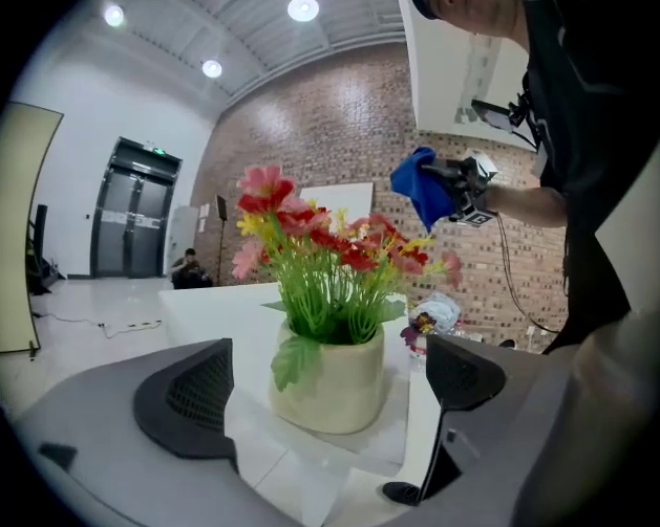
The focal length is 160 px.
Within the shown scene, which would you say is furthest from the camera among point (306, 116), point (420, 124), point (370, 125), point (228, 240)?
point (228, 240)

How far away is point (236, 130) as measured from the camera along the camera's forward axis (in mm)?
2879

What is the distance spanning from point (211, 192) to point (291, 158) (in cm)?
234.8

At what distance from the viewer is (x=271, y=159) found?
228.3 cm

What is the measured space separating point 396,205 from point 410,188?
147.8 cm

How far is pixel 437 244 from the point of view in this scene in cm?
138.6

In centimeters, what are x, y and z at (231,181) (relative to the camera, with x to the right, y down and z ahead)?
(-198.8, -164.4, 270.7)

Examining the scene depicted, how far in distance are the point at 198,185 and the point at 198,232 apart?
146.6 centimetres

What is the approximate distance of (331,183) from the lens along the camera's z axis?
72.66 inches

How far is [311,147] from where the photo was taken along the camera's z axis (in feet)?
6.53

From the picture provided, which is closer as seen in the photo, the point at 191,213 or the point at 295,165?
the point at 295,165

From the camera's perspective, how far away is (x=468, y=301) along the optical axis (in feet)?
4.11

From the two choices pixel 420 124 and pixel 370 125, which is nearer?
pixel 420 124

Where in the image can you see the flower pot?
(335, 383)

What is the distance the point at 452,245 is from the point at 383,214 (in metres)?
0.78

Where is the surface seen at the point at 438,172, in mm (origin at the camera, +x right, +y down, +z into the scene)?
(189, -161, 224)

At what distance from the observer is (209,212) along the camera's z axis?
117.92 inches

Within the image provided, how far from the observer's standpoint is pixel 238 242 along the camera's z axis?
2475 millimetres
